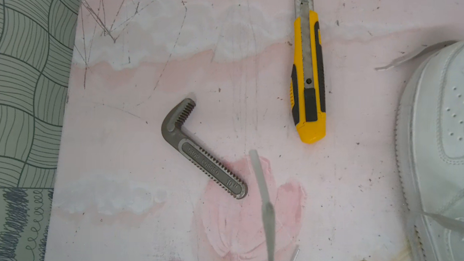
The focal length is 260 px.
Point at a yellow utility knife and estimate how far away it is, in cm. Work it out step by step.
Pixel: (306, 77)
Edge pixels: (292, 68), (323, 67)
Size in pixels = sqrt((323 - 292)^2 + (68 - 67)^2) = 31 px
True size ≈ 3.1 cm
Depth = focal length * true size / size in pixels = 260 * 3.1 / 31 = 26.0 cm
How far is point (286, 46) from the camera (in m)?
0.293
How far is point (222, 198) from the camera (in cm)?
27.5
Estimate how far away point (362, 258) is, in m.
0.242
